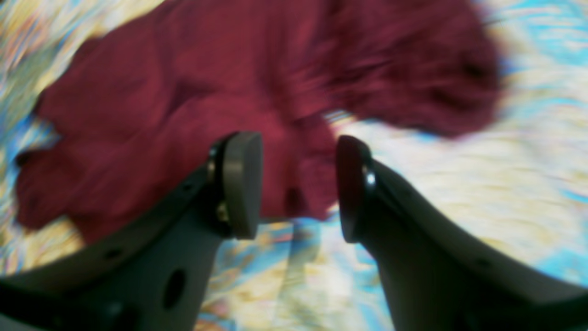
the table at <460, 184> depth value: 20.2 cm
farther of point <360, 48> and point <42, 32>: point <42, 32>
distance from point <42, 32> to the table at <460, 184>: 47.1 cm
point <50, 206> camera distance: 21.9 cm
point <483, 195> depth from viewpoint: 19.8 cm
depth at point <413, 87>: 20.3 cm
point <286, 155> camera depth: 19.3 cm
